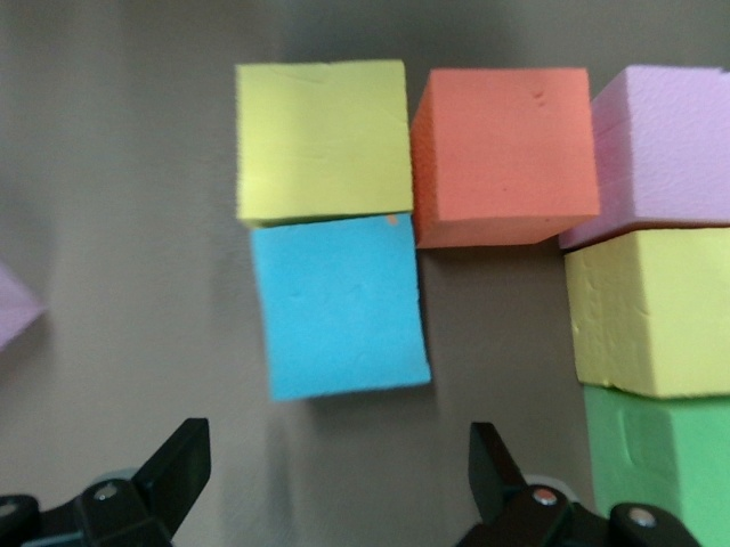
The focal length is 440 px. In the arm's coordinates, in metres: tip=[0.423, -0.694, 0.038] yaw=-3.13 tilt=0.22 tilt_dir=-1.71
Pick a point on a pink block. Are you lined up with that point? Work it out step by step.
Pink block: at (673, 148)
Where the gripper would land: (344, 422)
Error right in the image: about 0.126 m
Error up in the image: about 0.107 m
Image right, in the arm's axes = (cos(yaw), sin(yaw)) = (cos(-3.13), sin(-3.13)) = (-1.000, -0.012)
Image up, in the arm's axes = (-sin(yaw), cos(yaw)) = (0.012, -1.000)
Move = error right * image right + error up * image up = 0.126 * (-1.000, -0.012) + 0.107 * (0.012, -1.000) = (-0.125, -0.109) m
Target = tip + move = (0.423, -0.694) + (-0.125, -0.109) = (0.298, -0.803) m
Distance to move = sqrt((-0.125)^2 + (-0.109)^2) = 0.166 m
Lined up (within 0.02 m)? 0.166 >= 0.02, so no
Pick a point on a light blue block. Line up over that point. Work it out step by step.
Light blue block: at (340, 308)
Where the gripper would land: (344, 422)
Error right in the image: about 0.002 m
Error up in the image: about 0.050 m
Image right, in the arm's axes = (cos(yaw), sin(yaw)) = (cos(-3.13), sin(-3.13)) = (-1.000, -0.012)
Image up, in the arm's axes = (-sin(yaw), cos(yaw)) = (0.012, -1.000)
Move = error right * image right + error up * image up = 0.002 * (-1.000, -0.012) + 0.050 * (0.012, -1.000) = (-0.001, -0.050) m
Target = tip + move = (0.423, -0.694) + (-0.001, -0.050) = (0.422, -0.744) m
Distance to move = sqrt((-0.001)^2 + (-0.050)^2) = 0.050 m
Already lined up (within 0.02 m)? 0.050 >= 0.02, so no
